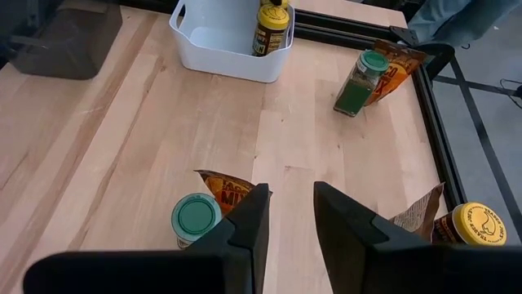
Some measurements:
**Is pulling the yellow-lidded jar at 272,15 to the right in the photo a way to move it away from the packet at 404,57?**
no

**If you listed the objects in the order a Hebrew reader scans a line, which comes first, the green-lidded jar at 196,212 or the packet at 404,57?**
the packet

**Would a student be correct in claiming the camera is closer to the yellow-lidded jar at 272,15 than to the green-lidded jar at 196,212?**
no

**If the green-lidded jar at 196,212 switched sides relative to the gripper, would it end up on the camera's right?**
yes

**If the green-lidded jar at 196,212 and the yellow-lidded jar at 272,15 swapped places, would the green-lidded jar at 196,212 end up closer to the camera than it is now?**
no

